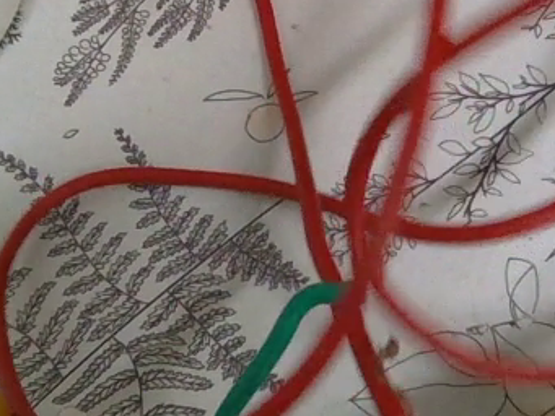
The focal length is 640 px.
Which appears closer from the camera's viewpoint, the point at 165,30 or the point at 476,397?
the point at 476,397

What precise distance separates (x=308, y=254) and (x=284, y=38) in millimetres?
45

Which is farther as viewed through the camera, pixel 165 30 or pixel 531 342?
pixel 165 30

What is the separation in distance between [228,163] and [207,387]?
0.138ft

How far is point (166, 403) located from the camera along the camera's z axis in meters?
0.115

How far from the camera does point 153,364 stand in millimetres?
117

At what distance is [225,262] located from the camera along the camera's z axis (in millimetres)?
120

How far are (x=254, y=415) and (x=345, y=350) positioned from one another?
0.77 inches

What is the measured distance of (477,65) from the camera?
12.2cm

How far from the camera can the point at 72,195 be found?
0.127 meters

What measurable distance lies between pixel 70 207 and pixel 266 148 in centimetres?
4.1

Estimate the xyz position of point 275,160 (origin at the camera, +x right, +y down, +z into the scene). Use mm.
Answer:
(0, -9, 123)

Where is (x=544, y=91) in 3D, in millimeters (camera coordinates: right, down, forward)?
(50, -22, 119)

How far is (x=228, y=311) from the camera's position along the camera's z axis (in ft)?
0.386

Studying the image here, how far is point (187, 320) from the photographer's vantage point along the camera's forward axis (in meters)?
0.118

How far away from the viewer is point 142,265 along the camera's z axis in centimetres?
12.2

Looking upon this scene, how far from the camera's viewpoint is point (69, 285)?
0.123 meters

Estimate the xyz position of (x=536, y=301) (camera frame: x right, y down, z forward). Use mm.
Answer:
(45, 16, 111)

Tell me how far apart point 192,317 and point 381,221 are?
0.039 meters

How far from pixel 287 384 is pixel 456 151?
53 millimetres
